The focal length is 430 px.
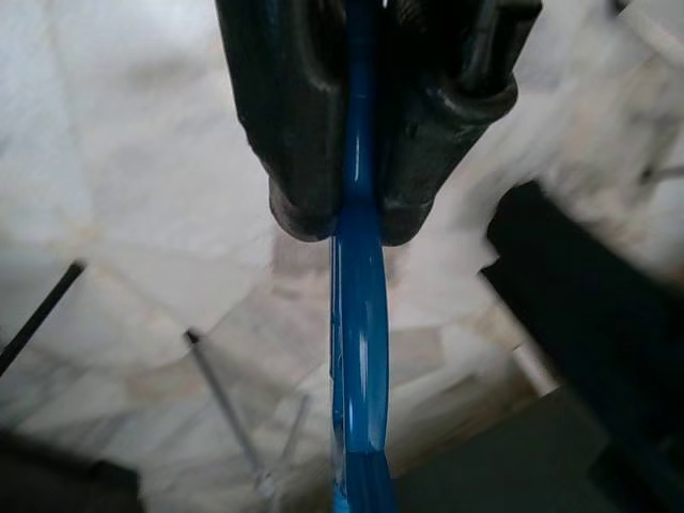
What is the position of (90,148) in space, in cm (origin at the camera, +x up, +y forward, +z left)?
(19.2, 68.7, 41.1)

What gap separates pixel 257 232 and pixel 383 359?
0.793m

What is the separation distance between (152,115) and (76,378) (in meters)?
0.633

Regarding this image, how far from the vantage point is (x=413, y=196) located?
0.077m

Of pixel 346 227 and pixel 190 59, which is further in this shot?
pixel 190 59

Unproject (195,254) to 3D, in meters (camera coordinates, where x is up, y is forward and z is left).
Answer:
(0.022, 0.846, 0.294)

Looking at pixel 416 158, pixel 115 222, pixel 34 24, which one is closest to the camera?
pixel 416 158

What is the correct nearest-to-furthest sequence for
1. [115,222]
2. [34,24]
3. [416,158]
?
[416,158], [34,24], [115,222]

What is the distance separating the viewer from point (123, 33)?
0.602 meters

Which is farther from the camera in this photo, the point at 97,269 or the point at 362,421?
the point at 97,269

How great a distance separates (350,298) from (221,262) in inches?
32.68

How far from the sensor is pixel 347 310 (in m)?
0.076

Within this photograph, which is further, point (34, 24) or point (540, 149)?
point (540, 149)

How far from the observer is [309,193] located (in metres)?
0.074

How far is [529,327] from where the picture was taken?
2.649 feet

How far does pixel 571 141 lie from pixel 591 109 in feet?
0.228

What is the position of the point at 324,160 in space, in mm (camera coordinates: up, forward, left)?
(16, 66, 3)

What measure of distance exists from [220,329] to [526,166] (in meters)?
0.760

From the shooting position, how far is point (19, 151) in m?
0.670

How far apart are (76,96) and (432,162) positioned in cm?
74.5

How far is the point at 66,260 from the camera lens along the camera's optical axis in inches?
31.70

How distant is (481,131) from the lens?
62 millimetres

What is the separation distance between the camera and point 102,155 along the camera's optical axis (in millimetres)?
699
